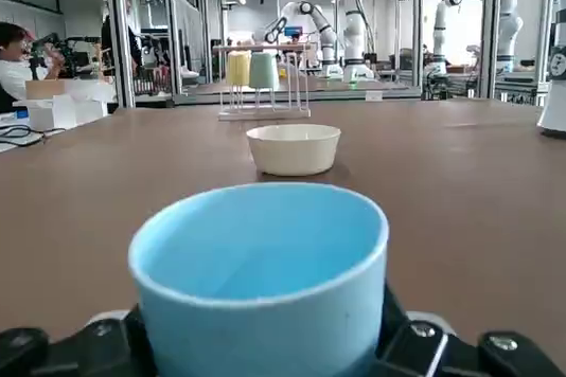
In the end effector frame, the vertical misalignment between the approach axis and the blue cup seen at x=259, y=276 is 6 mm up.
With respect to the gripper tips, the lateral displacement of the blue cup seen at x=259, y=276 is 6 mm left.
